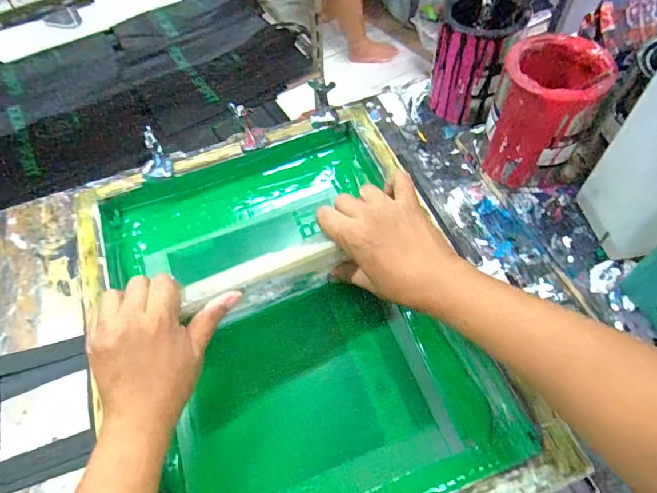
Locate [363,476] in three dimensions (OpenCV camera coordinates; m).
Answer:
(0.033, 0.217, 0.422)

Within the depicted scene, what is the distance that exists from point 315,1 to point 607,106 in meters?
1.706

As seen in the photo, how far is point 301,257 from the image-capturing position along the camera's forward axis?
1.416 feet

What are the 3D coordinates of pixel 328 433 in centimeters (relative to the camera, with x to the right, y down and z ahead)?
(0.0, 18.7, 44.8)

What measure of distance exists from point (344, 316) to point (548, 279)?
23.6cm

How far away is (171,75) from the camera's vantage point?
1.298m

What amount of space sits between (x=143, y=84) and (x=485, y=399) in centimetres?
123.8

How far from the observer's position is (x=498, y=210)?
0.563m

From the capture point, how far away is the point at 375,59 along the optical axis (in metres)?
2.076

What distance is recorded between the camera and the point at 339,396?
1.522 ft

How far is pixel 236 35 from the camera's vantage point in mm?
1473

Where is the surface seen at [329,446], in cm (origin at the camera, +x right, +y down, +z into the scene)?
(0.1, 19.7, 44.1)

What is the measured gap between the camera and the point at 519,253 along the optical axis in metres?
0.532

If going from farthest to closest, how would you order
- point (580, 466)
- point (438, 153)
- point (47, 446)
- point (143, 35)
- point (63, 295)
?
1. point (143, 35)
2. point (438, 153)
3. point (63, 295)
4. point (47, 446)
5. point (580, 466)

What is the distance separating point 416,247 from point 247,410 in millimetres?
243

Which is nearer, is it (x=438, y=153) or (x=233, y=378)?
(x=233, y=378)

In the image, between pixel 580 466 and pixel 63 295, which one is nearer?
pixel 580 466

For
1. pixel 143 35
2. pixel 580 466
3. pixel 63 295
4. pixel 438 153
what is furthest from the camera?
pixel 143 35

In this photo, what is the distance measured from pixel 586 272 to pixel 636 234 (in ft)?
0.210

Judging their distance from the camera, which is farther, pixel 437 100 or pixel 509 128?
pixel 437 100

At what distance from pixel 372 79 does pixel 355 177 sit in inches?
62.37

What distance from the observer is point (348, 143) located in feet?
2.026

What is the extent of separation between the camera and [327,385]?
47.1cm
